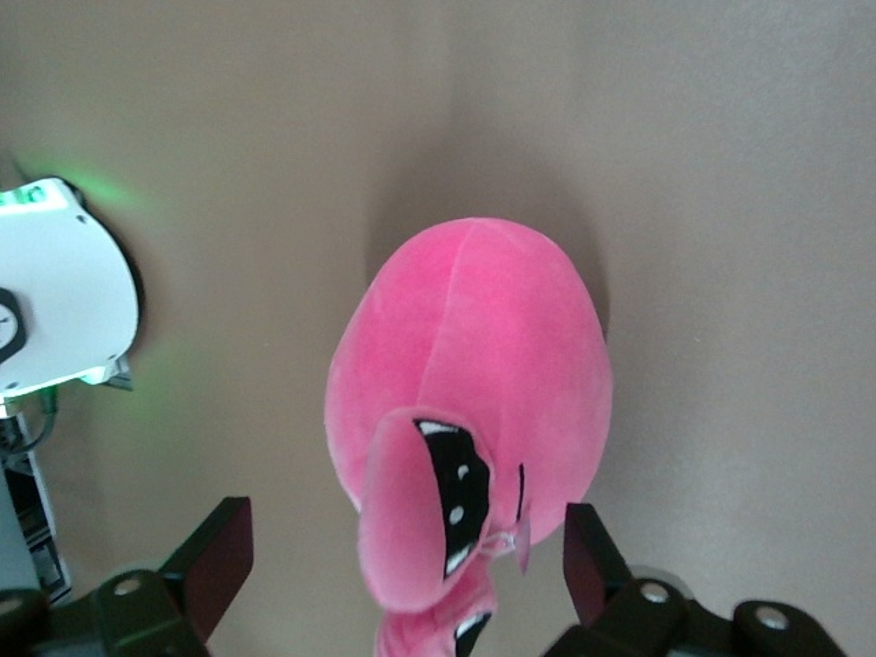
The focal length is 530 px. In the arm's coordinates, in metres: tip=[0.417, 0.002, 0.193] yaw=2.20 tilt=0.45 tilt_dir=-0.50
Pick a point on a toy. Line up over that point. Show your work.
Toy: pixel (468, 412)
Where the gripper would land: (415, 525)
Gap right in the picture ≈ 0.002 m
Gap up in the picture ≈ 0.022 m
Picture right, in the arm's axes = (cos(yaw), sin(yaw)) = (cos(2.20), sin(2.20)) = (-0.589, 0.808)
Picture up, in the arm's axes = (-sin(yaw), cos(yaw)) = (-0.808, -0.589)
Move = gap right · picture right + gap up · picture up = 0.002 · (-0.589, 0.808) + 0.022 · (-0.808, -0.589) = (-0.019, -0.011) m
Target = tip + move = (0.417, 0.002) + (-0.019, -0.011) = (0.398, -0.009) m
Length of the move = √((-0.019)² + (-0.011)²) = 0.022 m
Lined up before moving (within 0.02 m)? 0.022 ≥ 0.02, so no
